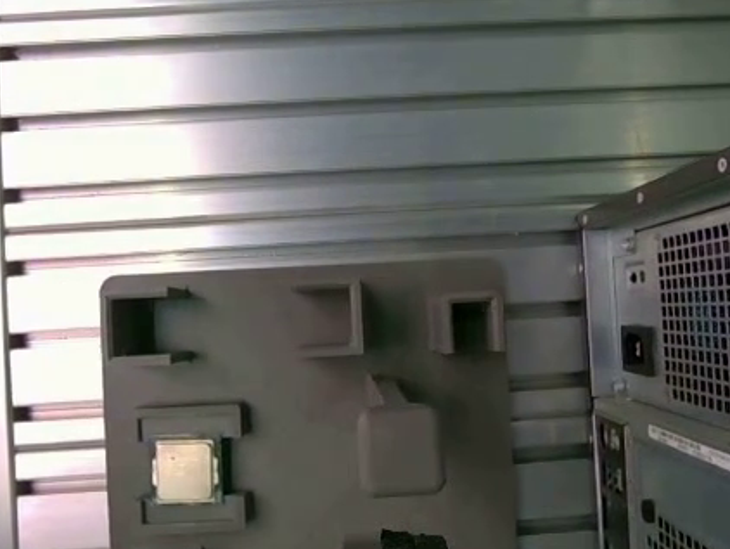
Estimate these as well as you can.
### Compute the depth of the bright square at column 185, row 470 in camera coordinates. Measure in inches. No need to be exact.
14 in.

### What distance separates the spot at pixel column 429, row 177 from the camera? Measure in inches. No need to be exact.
15 in.

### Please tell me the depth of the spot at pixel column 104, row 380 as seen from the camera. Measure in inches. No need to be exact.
15 in.

